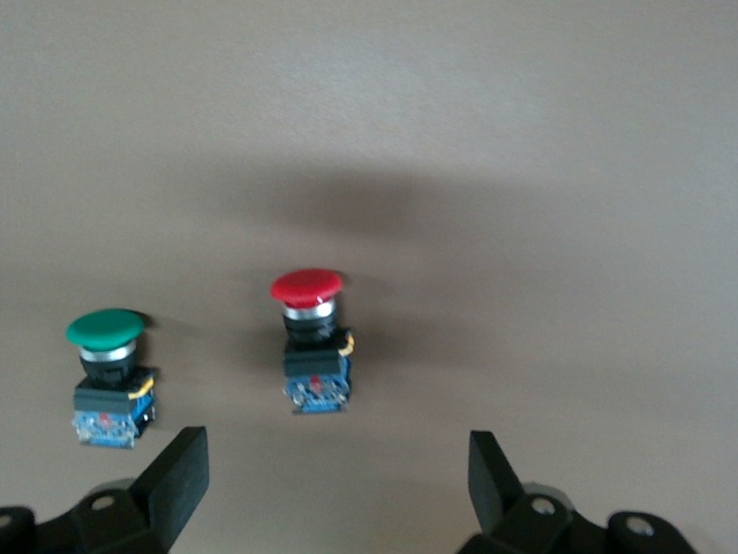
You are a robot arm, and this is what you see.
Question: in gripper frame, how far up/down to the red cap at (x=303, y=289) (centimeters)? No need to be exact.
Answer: For the arm to point straight at the red cap at (x=303, y=289), its up/down shift in gripper coordinates is 5 centimeters up.

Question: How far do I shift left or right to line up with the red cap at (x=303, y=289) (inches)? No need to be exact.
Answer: The off-center distance of the red cap at (x=303, y=289) from the gripper centerline is 1 inch left.

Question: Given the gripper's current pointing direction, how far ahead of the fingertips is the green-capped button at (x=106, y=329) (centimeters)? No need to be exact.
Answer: Projected onto the approach axis, the distance from the fingertips to the green-capped button at (x=106, y=329) comes to 9 centimeters.

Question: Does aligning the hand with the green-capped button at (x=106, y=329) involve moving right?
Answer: no

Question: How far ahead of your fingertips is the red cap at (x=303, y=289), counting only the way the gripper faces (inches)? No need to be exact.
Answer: Along where the gripper points, the separation between its tips and the red cap at (x=303, y=289) is 3 inches.

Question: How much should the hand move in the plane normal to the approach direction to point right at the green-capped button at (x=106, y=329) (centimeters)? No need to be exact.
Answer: The alignment correction needed for the green-capped button at (x=106, y=329) in the gripper's own frame is 14 centimeters to the left and 2 centimeters up.

